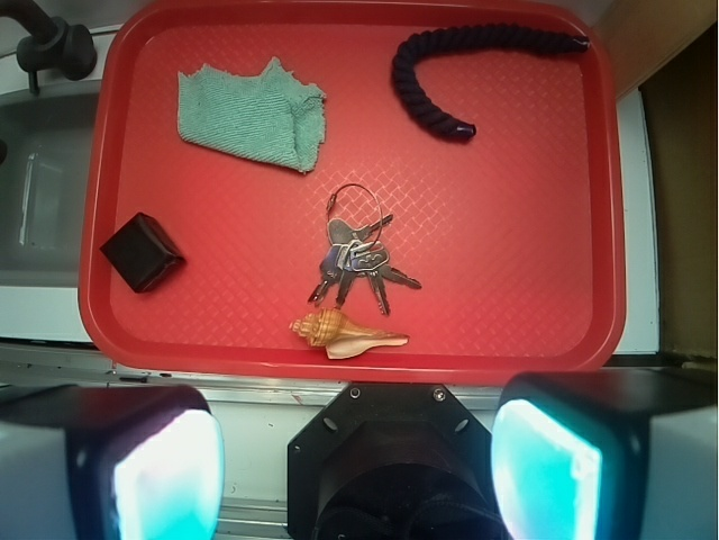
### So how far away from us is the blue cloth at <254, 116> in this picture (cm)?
29.8 cm

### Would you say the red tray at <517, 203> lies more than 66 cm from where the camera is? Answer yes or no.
no

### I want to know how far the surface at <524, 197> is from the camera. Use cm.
29.3 cm

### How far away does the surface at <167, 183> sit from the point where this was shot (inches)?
11.9 in

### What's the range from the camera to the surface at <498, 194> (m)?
0.293 m

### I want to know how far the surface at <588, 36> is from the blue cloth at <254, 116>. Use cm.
28.9 cm

